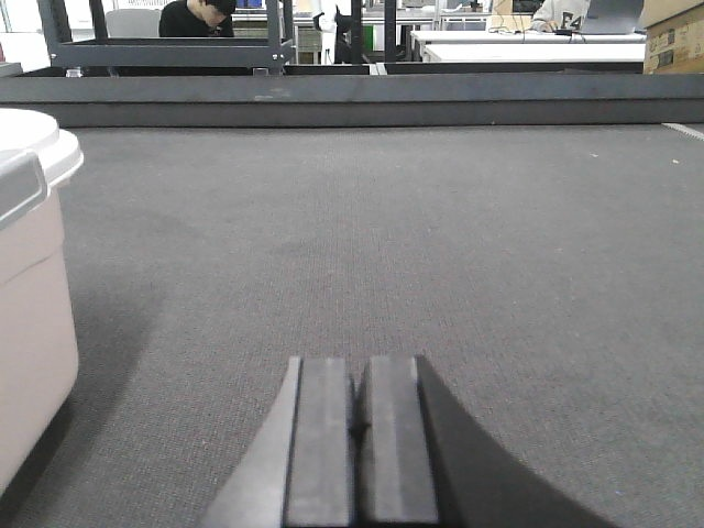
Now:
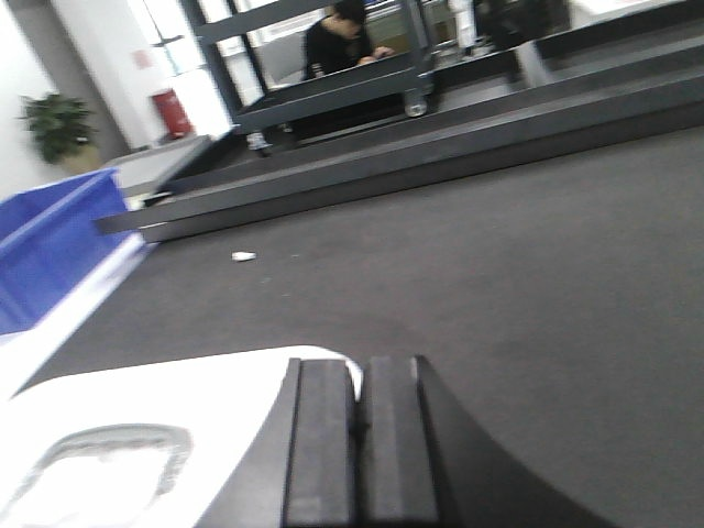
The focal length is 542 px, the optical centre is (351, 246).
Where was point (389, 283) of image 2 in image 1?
[183, 188]
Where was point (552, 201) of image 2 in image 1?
[371, 153]
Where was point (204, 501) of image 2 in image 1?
out of view
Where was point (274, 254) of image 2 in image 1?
hidden
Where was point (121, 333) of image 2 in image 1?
out of view
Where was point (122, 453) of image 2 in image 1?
out of view
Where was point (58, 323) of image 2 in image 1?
out of view
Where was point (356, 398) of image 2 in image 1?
on the gripper
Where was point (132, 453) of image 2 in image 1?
out of view
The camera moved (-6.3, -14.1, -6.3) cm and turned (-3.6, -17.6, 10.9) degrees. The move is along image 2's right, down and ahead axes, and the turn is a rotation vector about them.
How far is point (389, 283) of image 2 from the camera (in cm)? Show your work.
Same point in image 1: (183, 188)
Lens distortion: small
Without the rotation = (183, 188) rotated by (3.6, 17.6, -10.9) degrees = (342, 173)
Parallax in y = 173 - 283 = -110 px
Pixels from centre = 173 - 246 = -73 px
Depth = (focal length * move down - pixels from centre * move ahead) / parallax = (542 * (-14.1) - (-73) * (-6.3)) / (-110) = (-7642.2 - 459.9) / (-110) = -8102.1 / (-110) = 73.7 cm
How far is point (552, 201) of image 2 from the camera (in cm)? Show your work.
Same point in image 1: (371, 153)
Lens distortion: small
Without the rotation = (371, 153) rotated by (3.6, 17.6, -10.9) degrees = (522, 92)
Parallax in y = 92 - 201 = -109 px
Pixels from centre = 92 - 246 = -154 px
Depth = (focal length * move down - pixels from centre * move ahead) / parallax = (542 * (-14.1) - (-154) * (-6.3)) / (-109) = (-7642.2 - 970.2) / (-109) = -8612.4 / (-109) = 79.0 cm
